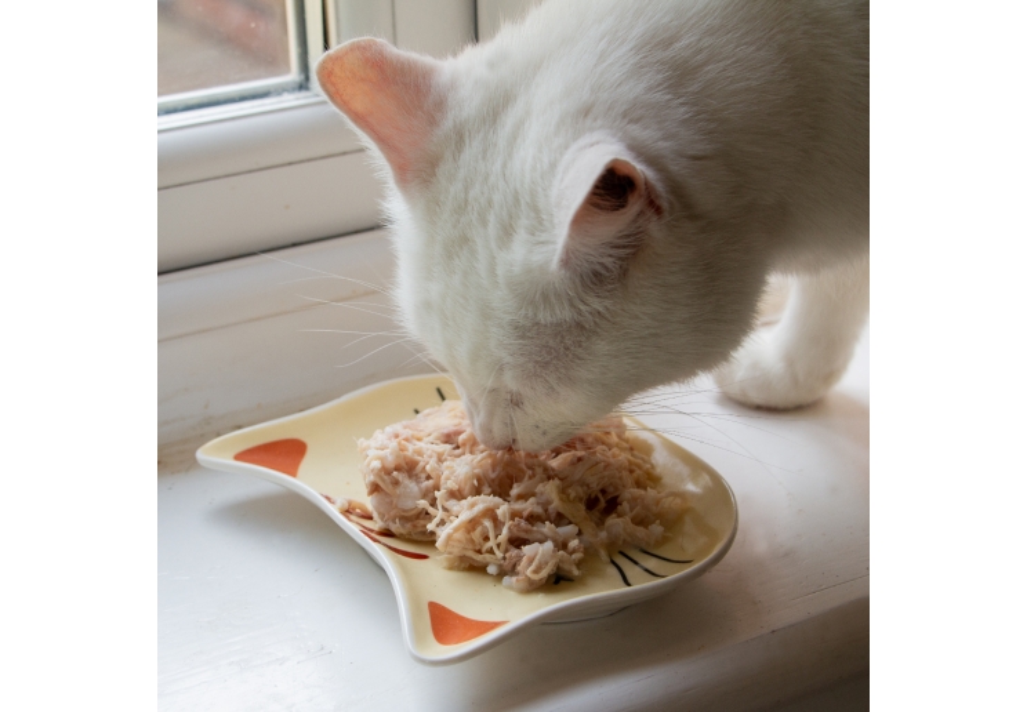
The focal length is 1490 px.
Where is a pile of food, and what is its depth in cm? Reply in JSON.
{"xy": [515, 497], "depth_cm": 45.4}
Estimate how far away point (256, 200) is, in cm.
54.0
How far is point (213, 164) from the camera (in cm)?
52.5
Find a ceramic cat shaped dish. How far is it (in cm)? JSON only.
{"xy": [420, 570], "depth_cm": 43.3}
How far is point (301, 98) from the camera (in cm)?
54.4
